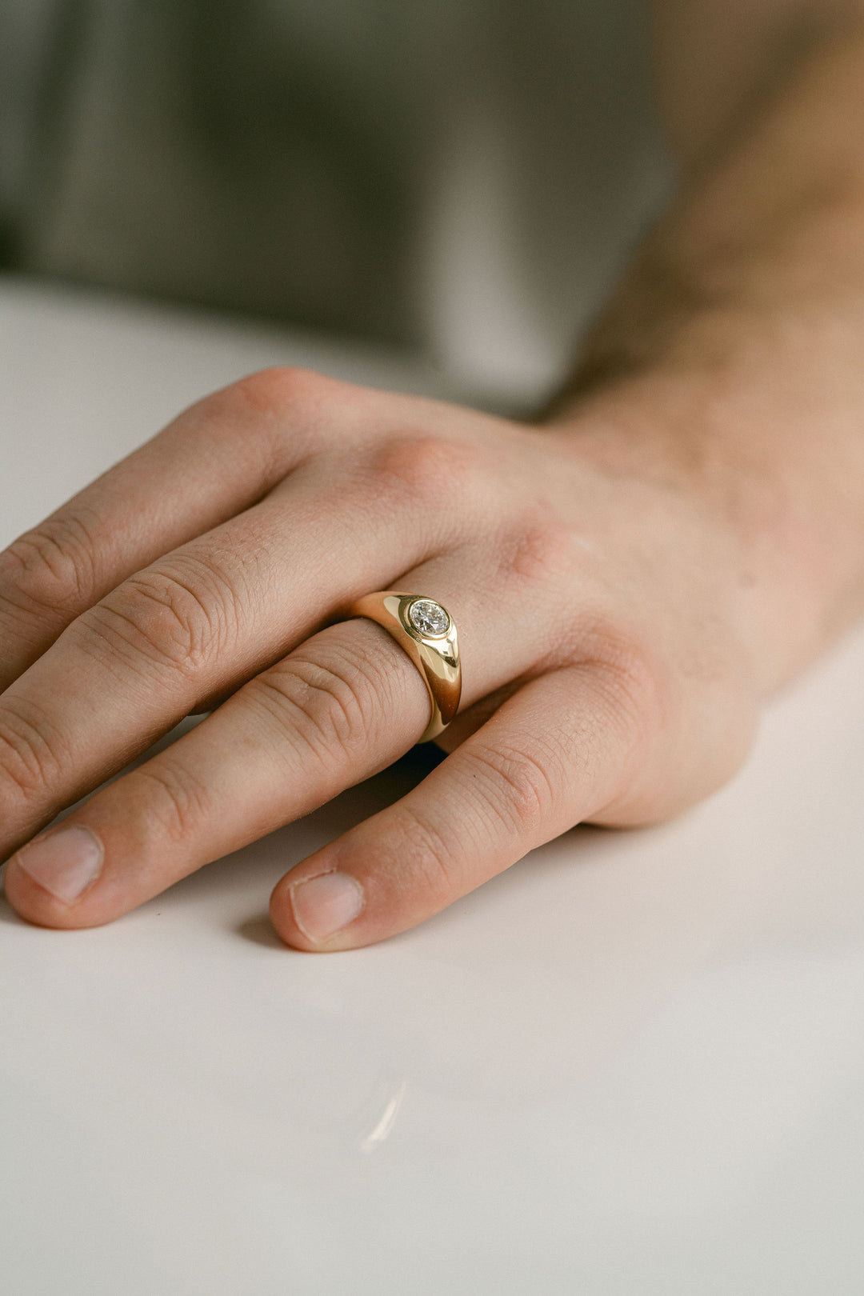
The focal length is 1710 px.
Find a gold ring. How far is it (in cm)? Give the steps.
Position in the image: (422, 647)
Opposite edges: (391, 590), (455, 713)
Span in the image = √((455 − 391)² + (713 − 590)²) = 139 px
Real span ≈ 2.0 cm
Depth = focal length × real span ÷ span in the image = 1710 × 2.0 ÷ 139 = 24.6 cm
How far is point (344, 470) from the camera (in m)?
0.268
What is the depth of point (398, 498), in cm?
26.3
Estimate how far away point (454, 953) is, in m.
0.231
